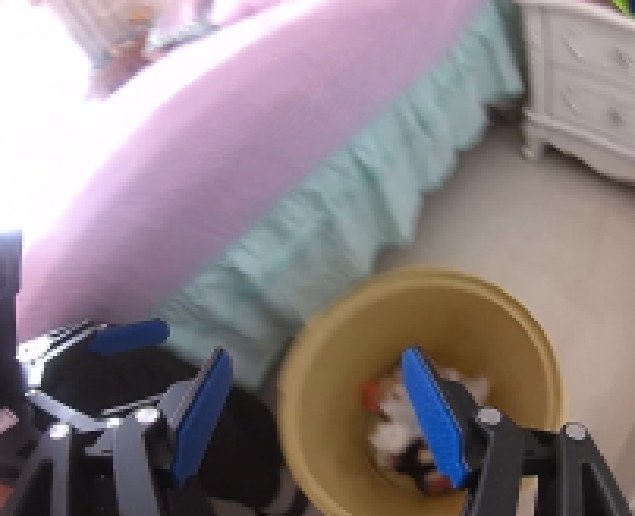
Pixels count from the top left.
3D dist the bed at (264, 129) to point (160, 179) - 12.3 cm.
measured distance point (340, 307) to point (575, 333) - 47.4 cm.
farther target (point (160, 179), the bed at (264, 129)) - The bed at (264, 129).
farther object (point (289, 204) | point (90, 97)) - Point (90, 97).
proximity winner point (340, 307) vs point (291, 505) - Point (340, 307).
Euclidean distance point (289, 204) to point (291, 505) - 50.8 cm.
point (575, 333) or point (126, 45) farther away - Point (126, 45).
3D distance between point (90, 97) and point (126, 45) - 65.3 cm.
